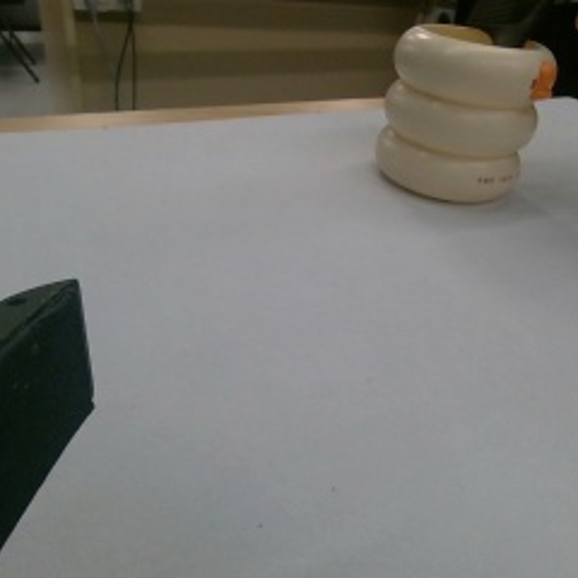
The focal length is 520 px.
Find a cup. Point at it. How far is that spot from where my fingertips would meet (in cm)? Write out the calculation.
Where the fingertips would meet: at (338, 298), depth ≈ 11.2 cm
Cup: at (458, 109), depth ≈ 32.2 cm
Ahead = object depth − fingertip depth = 32.2 − 11.2 = 21.0 cm
Right of the fingertips ≈ 9.3 cm
Down from the fingertips ≈ -11.3 cm
Total distance = √(ahead² + right² + down²) = √(21.0² + 9.3² + (-11.3)²) = 25.6 cm
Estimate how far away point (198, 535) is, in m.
0.148
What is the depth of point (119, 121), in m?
0.466
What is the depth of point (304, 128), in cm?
45.7
